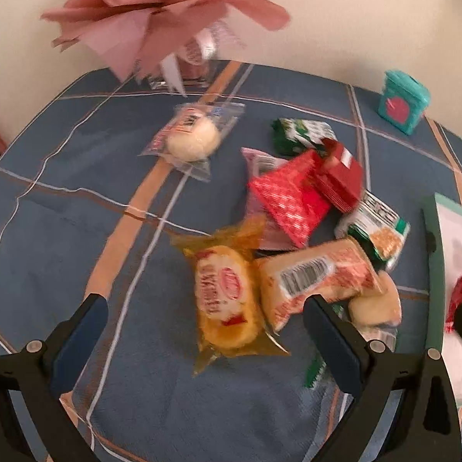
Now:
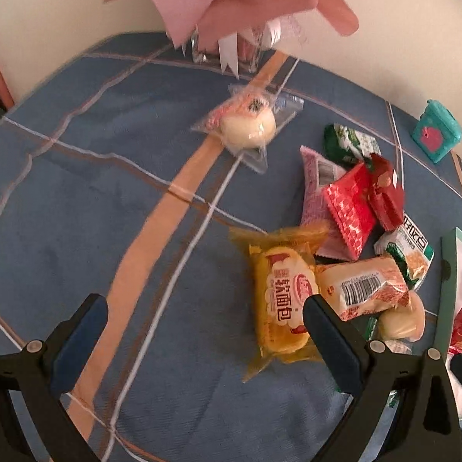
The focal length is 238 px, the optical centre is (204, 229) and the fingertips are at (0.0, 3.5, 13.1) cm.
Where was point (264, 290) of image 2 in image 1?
[196, 287]
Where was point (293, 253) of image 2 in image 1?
[226, 249]
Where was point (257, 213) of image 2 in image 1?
[204, 219]
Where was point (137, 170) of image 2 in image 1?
[99, 199]
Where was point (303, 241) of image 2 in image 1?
[235, 237]
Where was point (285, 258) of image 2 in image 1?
[210, 255]
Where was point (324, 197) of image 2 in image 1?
[253, 191]
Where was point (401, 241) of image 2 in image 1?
[363, 220]
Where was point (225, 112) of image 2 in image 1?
[169, 132]
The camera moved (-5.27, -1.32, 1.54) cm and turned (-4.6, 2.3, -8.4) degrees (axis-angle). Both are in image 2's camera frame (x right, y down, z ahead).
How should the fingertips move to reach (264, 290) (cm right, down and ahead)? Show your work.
Same point in image 1: (196, 287)
Lens distortion: small
With the camera's turn undone = (196, 287) rotated by (4.6, -2.3, 8.4) degrees = (180, 265)
Shift in x = 180 − 264 = -84 px
Pixels from centre = 180 − 204 = -24 px
Depth = (focal length × move right − pixels from centre × move ahead) ÷ shift = (238 × (-5.27) − (-24) × 1.54) ÷ (-84) = (-1254.26 − (-36.96)) ÷ (-84) = -1217.3 ÷ (-84) = 14.5 cm
Right of the camera ≈ 3.8 cm
Down from the camera ≈ 3.9 cm
From the fingertips = (right, down, depth) − fingertips = (3.8, 3.9, 14.5) − (0.0, 3.5, 13.1) = (3.8, 0.4, 1.4) cm
If I closed now, would that point be between the fingertips? maybe
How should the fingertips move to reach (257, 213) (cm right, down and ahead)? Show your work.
Same point in image 1: (204, 219)
Lens distortion: small
With the camera's turn undone = (204, 219) rotated by (4.6, -2.3, 8.4) degrees = (197, 199)
Shift in x = 197 − 257 = -60 px
Pixels from centre = 197 − 204 = -7 px
Depth = (focal length × move right − pixels from centre × move ahead) ÷ shift = (238 × (-5.27) − (-7) × 1.54) ÷ (-60) = (-1254.26 − (-10.78)) ÷ (-60) = -1243.48 ÷ (-60) = 20.7 cm
Right of the camera ≈ 4.8 cm
Down from the camera ≈ -1.4 cm
From the fingertips = (right, down, depth) − fingertips = (4.8, -1.4, 20.7) − (0.0, 3.5, 13.1) = (4.8, -4.9, 7.6) cm
If I closed now, would that point be between the fingertips? no
